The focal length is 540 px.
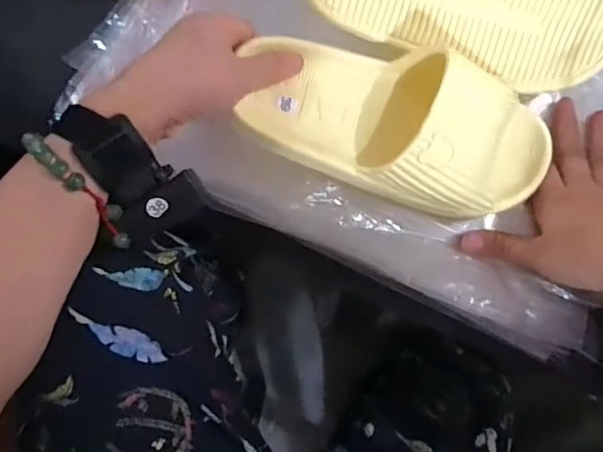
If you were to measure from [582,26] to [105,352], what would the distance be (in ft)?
1.33

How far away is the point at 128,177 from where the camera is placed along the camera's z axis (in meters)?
0.33

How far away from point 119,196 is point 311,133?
0.14 meters

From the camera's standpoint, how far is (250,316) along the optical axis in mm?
1103

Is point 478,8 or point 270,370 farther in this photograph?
point 270,370

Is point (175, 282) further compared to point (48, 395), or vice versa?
point (175, 282)

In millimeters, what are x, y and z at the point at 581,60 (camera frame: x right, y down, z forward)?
(211, -125, 402)

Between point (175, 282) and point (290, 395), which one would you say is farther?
point (290, 395)

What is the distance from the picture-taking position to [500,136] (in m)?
0.36

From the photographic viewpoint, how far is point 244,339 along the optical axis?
1098 millimetres

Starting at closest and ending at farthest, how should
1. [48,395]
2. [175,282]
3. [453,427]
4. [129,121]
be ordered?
[129,121] → [48,395] → [175,282] → [453,427]

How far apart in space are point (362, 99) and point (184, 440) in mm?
277

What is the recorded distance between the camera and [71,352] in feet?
1.11

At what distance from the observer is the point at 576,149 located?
0.41 meters

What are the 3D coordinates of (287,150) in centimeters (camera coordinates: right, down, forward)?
(-0.9, -5.1, 36.4)

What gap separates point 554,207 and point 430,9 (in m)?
0.17

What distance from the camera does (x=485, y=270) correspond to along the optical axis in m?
0.39

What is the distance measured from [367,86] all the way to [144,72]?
0.522 feet

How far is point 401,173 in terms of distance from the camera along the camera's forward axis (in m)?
0.36

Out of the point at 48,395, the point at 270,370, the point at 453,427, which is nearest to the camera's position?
the point at 48,395

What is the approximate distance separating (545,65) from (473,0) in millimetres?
73

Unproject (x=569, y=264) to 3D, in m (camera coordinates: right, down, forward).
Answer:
(0.181, 0.026, 0.361)

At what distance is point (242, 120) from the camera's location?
14.02 inches
